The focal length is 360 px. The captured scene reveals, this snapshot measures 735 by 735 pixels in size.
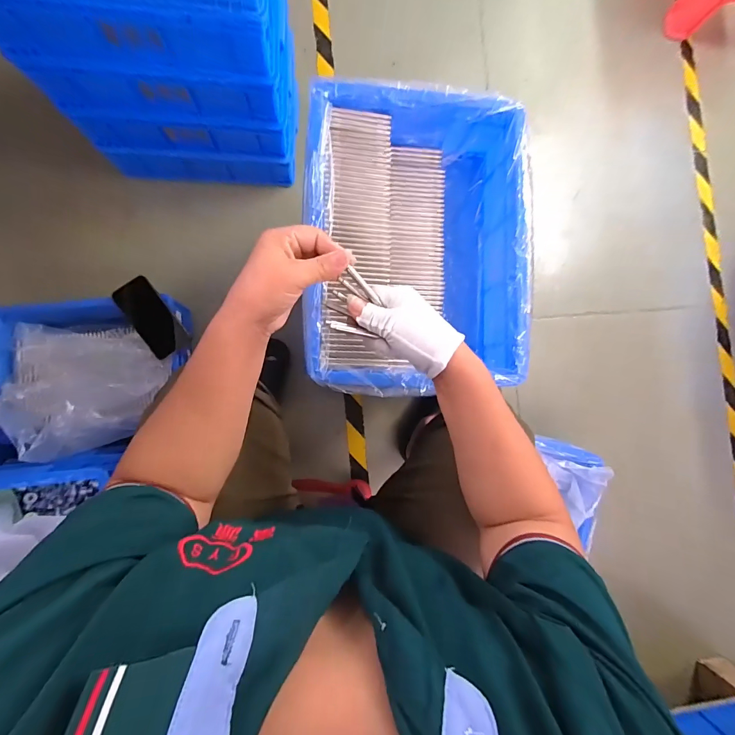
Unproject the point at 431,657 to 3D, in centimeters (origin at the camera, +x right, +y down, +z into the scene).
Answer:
(3.2, 14.7, 18.3)

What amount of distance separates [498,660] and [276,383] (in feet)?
2.296

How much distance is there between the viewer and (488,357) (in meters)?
0.585

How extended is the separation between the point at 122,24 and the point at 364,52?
64.6 centimetres

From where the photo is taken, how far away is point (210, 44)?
1.742 ft

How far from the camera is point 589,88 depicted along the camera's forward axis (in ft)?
3.367

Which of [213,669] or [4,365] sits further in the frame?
[4,365]

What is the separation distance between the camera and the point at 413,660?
18.2 cm

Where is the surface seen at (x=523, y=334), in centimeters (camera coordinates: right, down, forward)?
(21.5, -4.6, 49.8)

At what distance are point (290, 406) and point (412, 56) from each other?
95.5cm

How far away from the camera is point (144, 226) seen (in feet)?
2.734

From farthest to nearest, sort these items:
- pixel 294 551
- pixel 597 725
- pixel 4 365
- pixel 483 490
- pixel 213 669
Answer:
pixel 4 365 → pixel 483 490 → pixel 294 551 → pixel 597 725 → pixel 213 669

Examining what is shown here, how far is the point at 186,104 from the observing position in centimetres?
63.3

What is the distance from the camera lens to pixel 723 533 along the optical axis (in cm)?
99.4

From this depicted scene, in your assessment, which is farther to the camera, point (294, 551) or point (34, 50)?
point (34, 50)

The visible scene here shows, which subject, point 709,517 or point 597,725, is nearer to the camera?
point 597,725

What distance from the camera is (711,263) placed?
977 mm

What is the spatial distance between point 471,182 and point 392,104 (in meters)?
0.184

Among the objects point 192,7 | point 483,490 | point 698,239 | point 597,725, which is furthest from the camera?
point 698,239

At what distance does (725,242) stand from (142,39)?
1.480 meters

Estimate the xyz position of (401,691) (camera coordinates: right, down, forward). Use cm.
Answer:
(1.7, 15.8, 17.6)

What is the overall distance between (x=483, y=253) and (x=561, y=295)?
1.805 ft

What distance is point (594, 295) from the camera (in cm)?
99.0
